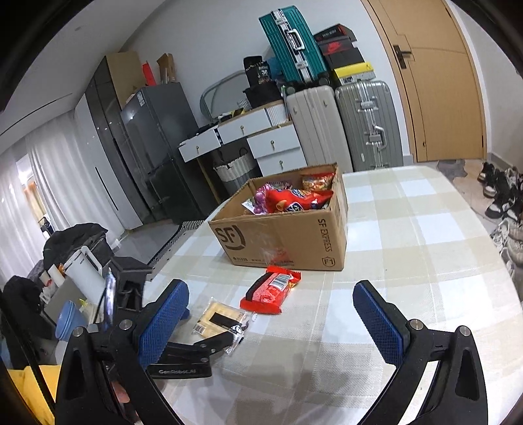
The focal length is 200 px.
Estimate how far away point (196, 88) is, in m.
1.681
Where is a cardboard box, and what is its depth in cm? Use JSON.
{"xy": [302, 239], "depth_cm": 25.9}
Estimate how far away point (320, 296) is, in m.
0.243
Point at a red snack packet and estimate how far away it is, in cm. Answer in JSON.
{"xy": [265, 297], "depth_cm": 24.2}
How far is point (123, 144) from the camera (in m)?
1.836
